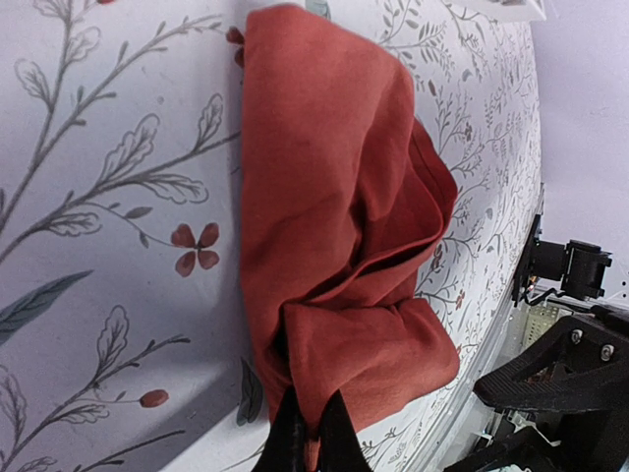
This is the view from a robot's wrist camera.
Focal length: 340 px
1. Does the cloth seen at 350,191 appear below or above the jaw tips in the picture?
above
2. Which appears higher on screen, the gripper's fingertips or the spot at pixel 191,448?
the gripper's fingertips
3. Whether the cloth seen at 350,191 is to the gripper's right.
yes
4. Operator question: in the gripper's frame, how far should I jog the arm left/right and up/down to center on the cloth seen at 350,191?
0.4 in to the right, 2.3 in up
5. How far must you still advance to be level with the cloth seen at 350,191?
0.9 in
